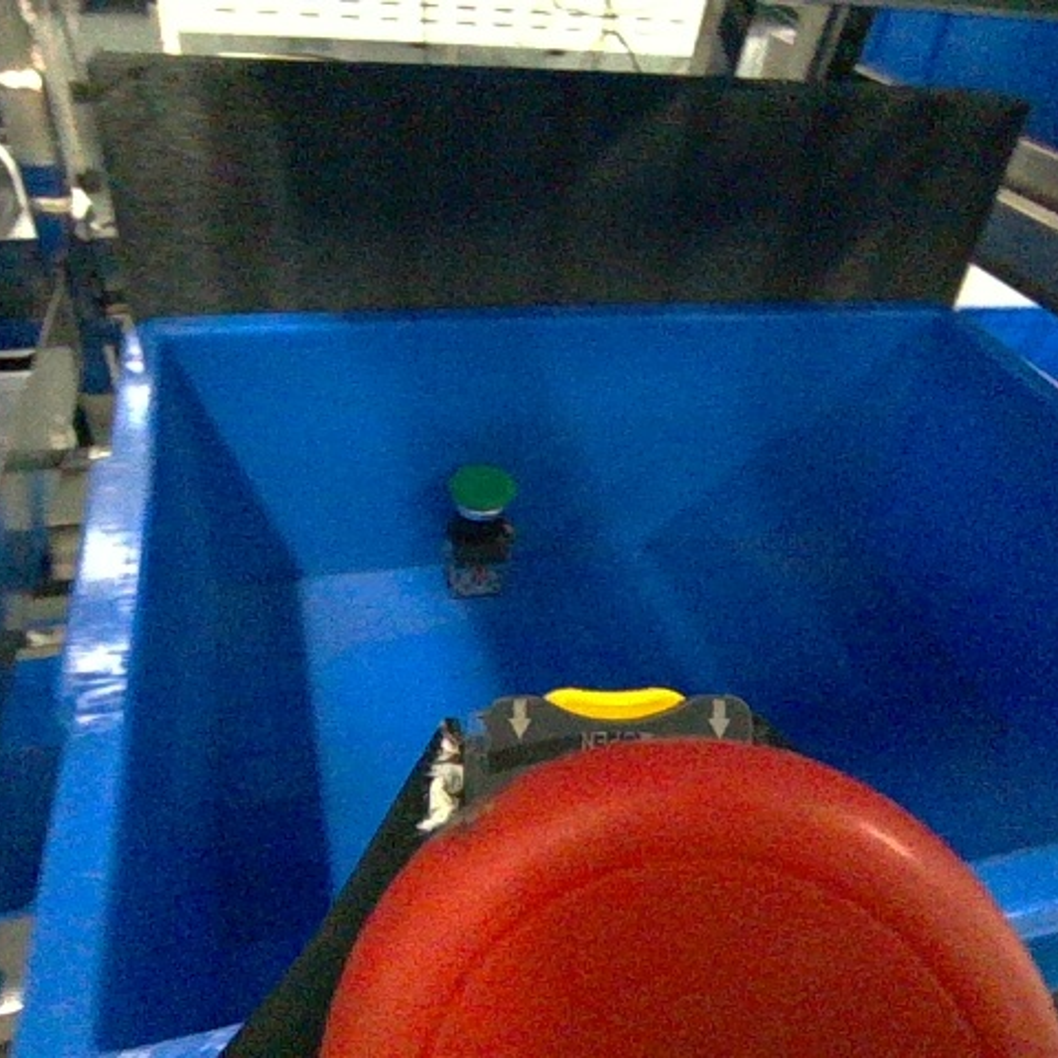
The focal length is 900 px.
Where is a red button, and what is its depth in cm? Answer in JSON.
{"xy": [677, 937], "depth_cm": 6.4}
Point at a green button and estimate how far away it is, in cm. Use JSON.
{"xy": [481, 503], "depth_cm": 49.1}
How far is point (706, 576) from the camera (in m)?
0.57
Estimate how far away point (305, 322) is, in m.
0.43
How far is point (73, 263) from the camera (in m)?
0.82
